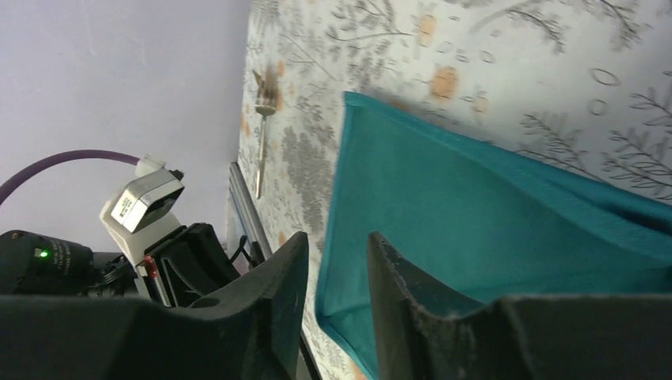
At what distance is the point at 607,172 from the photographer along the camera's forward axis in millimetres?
133

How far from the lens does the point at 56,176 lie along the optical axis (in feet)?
1.975

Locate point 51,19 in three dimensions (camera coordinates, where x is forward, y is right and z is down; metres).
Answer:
(0.455, -0.386, -0.234)

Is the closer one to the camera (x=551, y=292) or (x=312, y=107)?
(x=551, y=292)

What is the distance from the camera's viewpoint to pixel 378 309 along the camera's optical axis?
0.093m

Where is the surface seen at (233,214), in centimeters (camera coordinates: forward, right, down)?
(77.4, -23.9, 4.7)

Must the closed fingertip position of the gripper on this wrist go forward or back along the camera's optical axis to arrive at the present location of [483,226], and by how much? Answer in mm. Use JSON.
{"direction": "forward", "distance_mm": 32}

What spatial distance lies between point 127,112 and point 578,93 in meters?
0.644

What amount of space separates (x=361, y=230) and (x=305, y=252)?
167 millimetres

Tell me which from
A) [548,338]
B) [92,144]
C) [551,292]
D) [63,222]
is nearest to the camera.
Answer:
[548,338]

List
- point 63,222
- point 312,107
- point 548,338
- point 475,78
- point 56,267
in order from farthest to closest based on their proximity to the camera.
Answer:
point 63,222, point 312,107, point 56,267, point 475,78, point 548,338

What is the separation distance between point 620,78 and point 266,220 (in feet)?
1.627

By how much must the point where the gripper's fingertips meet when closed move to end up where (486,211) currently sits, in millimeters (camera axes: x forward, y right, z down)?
(29, 78, -9)

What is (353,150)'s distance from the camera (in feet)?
0.910

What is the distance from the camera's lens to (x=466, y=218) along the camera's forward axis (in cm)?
19.1

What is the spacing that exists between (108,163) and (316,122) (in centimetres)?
48.7

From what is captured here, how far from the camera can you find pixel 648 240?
4.62 inches

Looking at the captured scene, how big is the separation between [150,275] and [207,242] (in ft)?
0.168

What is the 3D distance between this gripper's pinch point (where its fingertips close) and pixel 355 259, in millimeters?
151

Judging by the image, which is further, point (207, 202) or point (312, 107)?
point (207, 202)

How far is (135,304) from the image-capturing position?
0.033 meters

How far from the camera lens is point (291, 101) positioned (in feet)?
1.333

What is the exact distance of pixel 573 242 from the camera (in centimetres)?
14.2

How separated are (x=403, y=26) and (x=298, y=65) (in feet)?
0.585

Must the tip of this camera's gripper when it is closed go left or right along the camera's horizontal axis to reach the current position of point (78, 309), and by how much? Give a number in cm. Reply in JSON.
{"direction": "left", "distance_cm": 2.5}

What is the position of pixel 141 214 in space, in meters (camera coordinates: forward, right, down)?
(0.253, -0.147, 0.015)

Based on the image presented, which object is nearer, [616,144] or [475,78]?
[616,144]
